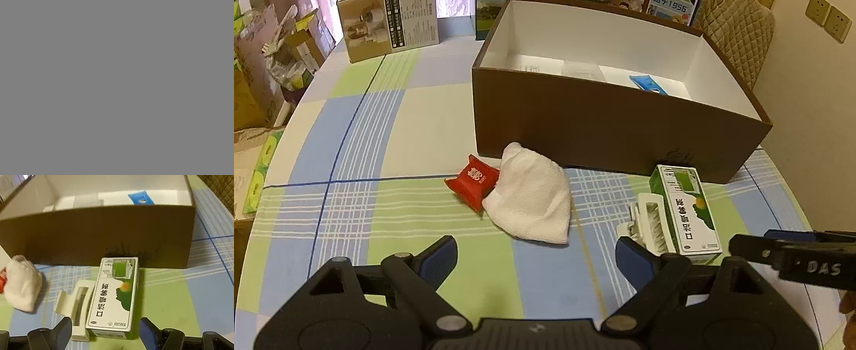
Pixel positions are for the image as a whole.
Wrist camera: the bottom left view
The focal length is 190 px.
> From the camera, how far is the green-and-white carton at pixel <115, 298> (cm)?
23.6 cm
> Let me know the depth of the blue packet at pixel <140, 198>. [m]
0.392 m
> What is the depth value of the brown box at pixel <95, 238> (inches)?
10.2 in
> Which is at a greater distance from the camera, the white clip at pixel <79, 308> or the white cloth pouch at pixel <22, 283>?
the white cloth pouch
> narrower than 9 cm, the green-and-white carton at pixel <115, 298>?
yes
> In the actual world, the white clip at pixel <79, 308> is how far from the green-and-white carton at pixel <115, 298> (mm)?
50 mm
